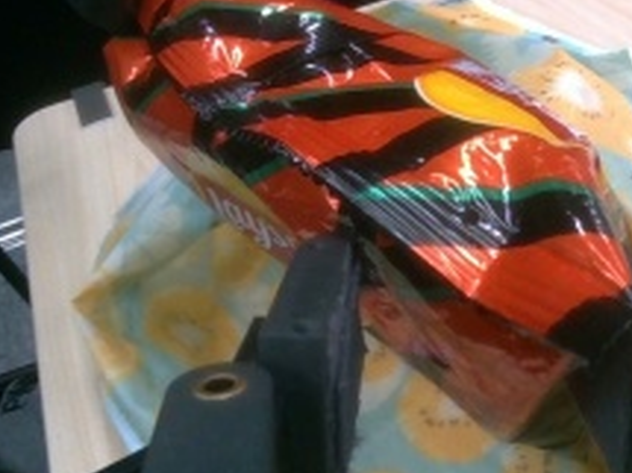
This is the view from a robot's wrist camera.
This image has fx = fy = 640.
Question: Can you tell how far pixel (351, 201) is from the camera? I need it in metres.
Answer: ~0.104 metres

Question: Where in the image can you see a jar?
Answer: not visible

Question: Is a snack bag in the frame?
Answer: yes

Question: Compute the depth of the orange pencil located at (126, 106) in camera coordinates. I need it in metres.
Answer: orange pencil not found

